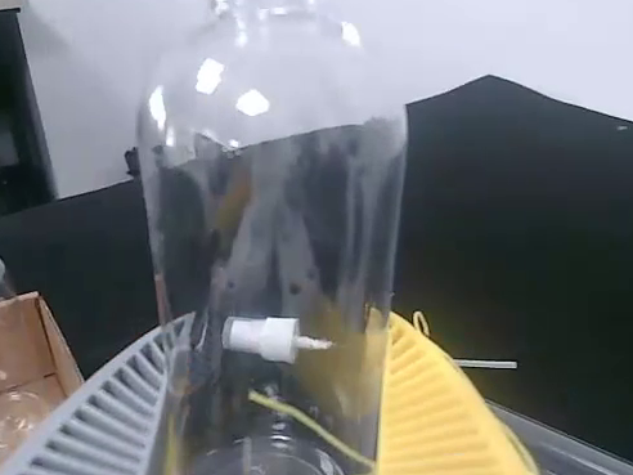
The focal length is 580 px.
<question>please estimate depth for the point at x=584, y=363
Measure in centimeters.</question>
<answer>35.0 cm</answer>
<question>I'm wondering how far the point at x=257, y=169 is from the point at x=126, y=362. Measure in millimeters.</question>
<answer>48 mm</answer>
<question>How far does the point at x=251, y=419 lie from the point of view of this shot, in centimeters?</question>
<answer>9.5 cm</answer>
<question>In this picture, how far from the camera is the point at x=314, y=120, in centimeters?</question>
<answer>8.0 cm</answer>
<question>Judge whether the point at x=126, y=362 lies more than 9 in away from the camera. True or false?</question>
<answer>false</answer>
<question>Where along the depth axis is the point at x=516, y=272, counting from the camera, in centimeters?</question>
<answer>43.9 cm</answer>
